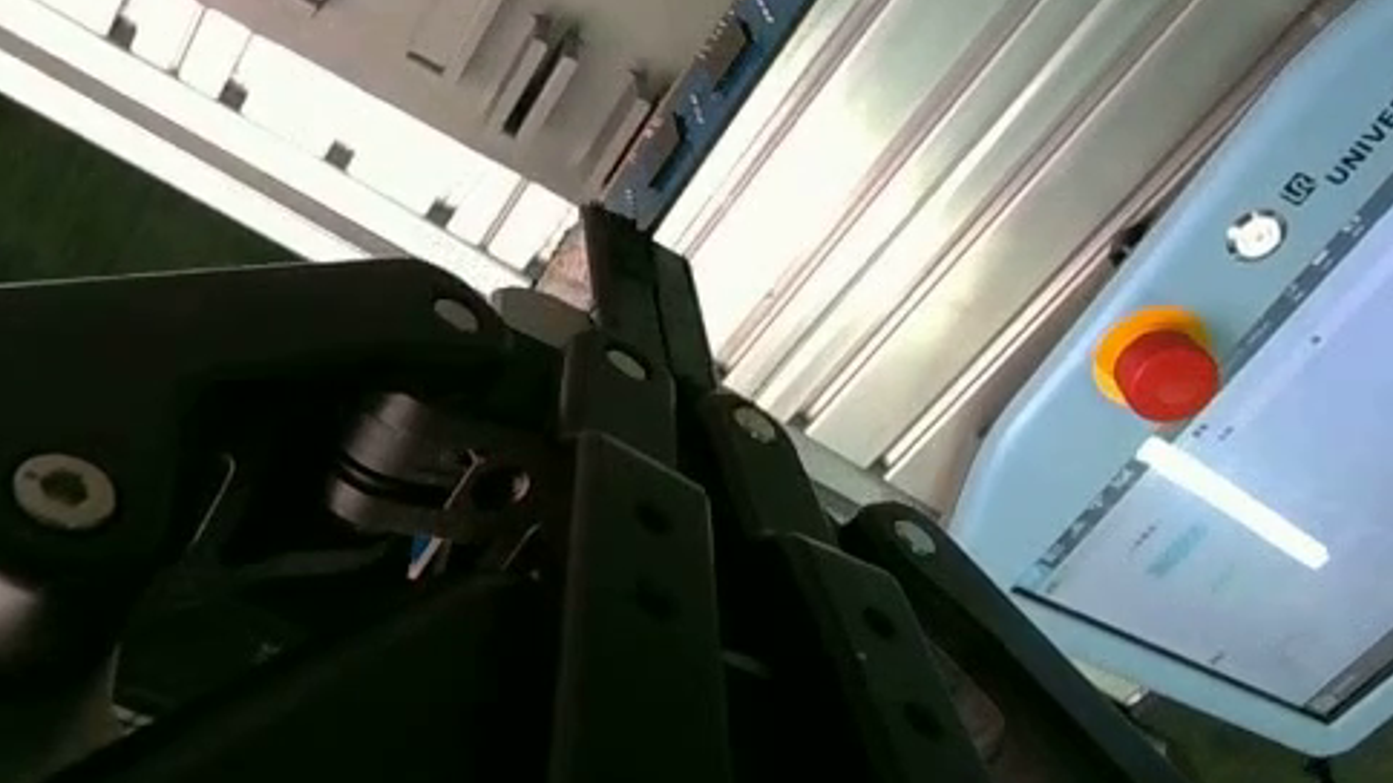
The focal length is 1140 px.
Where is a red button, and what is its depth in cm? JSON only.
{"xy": [1167, 378], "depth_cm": 35.9}
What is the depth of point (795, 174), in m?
0.384
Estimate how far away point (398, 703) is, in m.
0.073
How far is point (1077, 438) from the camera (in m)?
0.395
